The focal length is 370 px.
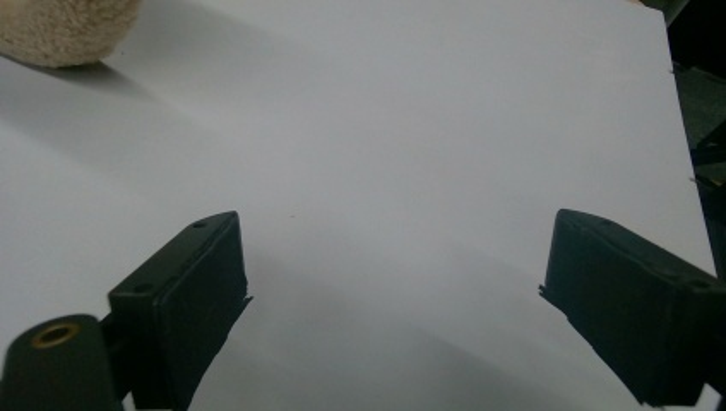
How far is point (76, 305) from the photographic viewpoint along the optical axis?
110mm

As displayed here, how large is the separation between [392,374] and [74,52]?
0.179 metres

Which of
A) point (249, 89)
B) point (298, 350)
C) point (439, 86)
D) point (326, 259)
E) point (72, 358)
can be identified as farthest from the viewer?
point (439, 86)

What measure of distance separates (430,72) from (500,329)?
0.155 m

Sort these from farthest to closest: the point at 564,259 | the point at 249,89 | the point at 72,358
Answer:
the point at 249,89 → the point at 564,259 → the point at 72,358

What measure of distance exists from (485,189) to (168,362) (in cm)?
14.3

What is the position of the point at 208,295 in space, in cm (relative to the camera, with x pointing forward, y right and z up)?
(7.6, -3.1, -1.8)

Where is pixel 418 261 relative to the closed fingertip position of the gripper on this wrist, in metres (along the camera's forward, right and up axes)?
(0.028, 0.012, -0.012)

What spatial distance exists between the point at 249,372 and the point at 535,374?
90 mm

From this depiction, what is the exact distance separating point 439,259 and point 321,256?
0.045 m

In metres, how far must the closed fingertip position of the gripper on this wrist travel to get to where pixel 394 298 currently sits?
0.029

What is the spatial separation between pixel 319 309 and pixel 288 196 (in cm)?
4.9

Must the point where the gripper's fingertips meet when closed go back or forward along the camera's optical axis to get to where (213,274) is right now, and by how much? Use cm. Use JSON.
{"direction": "back", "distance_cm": 3.4}

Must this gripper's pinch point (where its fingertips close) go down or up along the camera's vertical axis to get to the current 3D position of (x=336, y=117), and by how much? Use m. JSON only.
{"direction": "up", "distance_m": 0.052}

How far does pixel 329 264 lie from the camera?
133 millimetres

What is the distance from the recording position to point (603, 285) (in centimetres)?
7.8

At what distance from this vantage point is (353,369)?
11.2 centimetres

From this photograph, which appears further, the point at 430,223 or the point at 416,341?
the point at 430,223

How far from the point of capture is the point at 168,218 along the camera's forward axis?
0.134m

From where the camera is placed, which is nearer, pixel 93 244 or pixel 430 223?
pixel 93 244

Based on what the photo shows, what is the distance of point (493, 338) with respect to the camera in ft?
0.413

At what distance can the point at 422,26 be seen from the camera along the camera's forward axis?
25.9 cm

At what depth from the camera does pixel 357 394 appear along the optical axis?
0.108 meters

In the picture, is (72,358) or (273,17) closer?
(72,358)

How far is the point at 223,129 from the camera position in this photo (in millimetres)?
165

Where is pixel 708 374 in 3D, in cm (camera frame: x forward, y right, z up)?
(6.5, 6.1, -2.9)

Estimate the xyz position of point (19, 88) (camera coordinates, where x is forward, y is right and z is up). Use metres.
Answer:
(0.161, -0.149, 0.052)
